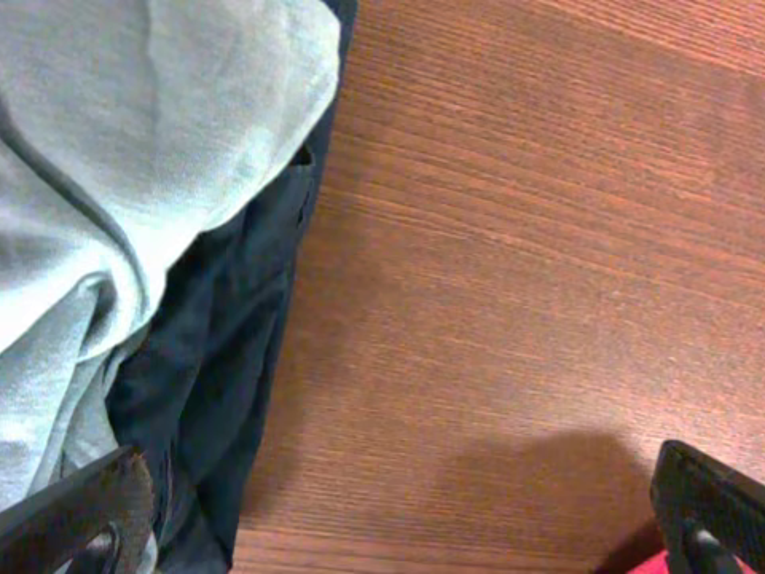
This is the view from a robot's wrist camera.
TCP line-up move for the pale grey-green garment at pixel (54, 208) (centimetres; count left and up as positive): [8.1, 3.7]
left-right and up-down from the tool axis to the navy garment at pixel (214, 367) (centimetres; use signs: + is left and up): [6.6, -3.2]
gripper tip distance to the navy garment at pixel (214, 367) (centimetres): 10.8
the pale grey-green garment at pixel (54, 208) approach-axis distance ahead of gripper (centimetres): 4.4
